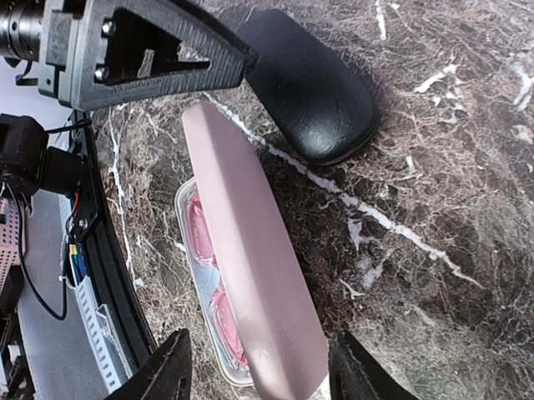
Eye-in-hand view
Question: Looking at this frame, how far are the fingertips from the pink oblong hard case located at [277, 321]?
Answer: 1.6 centimeters

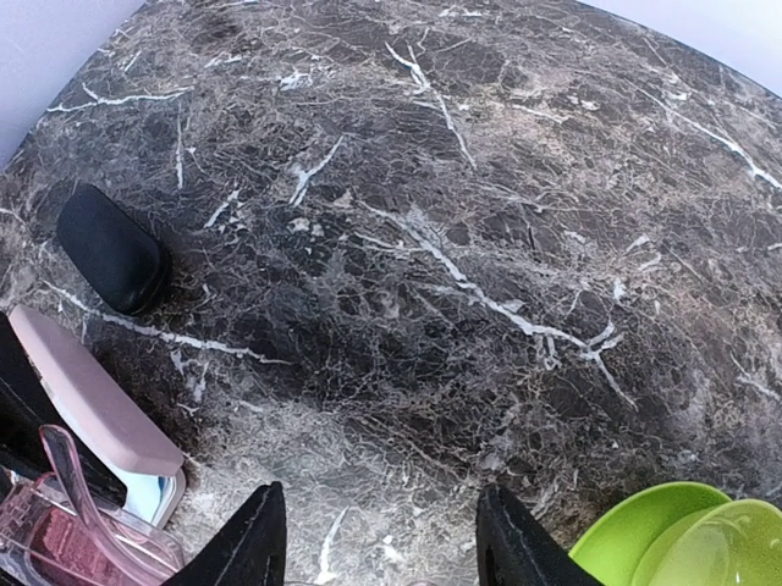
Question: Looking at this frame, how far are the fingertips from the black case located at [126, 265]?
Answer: 26.3 centimeters

